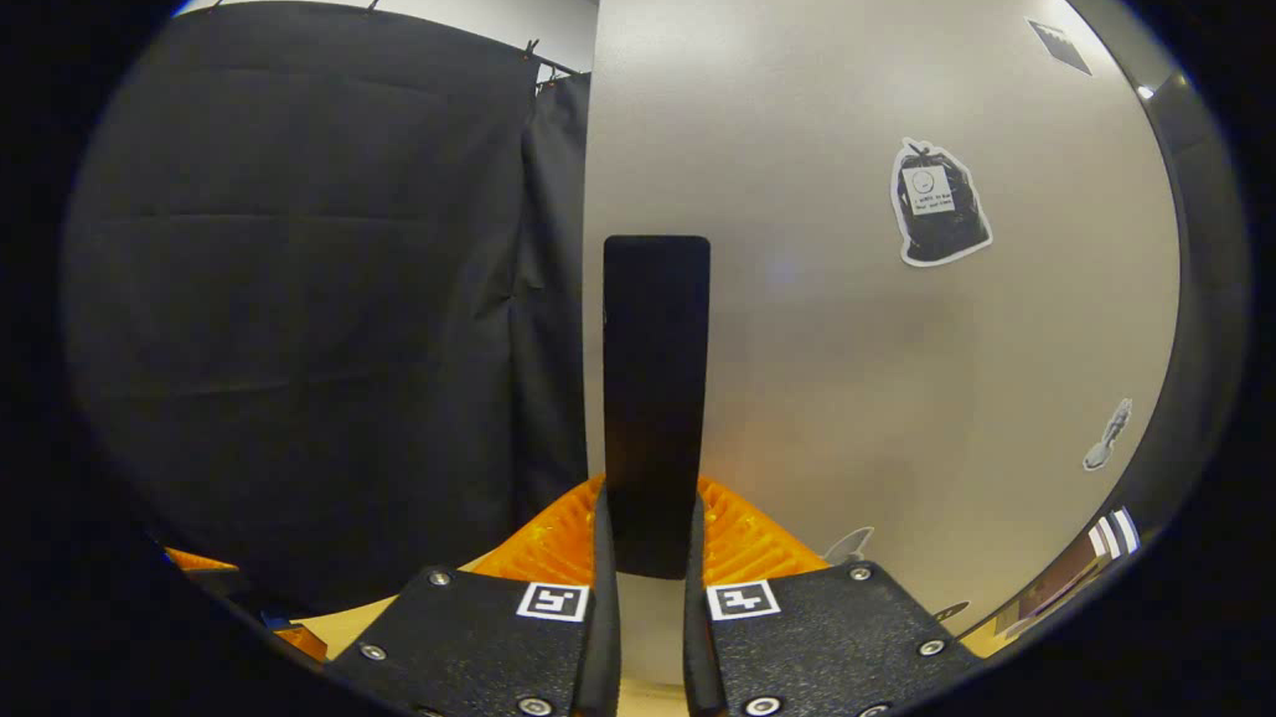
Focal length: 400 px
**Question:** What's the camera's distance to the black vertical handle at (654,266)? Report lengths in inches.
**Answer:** 4.4

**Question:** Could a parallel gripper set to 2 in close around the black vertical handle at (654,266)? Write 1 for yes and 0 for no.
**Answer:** 1

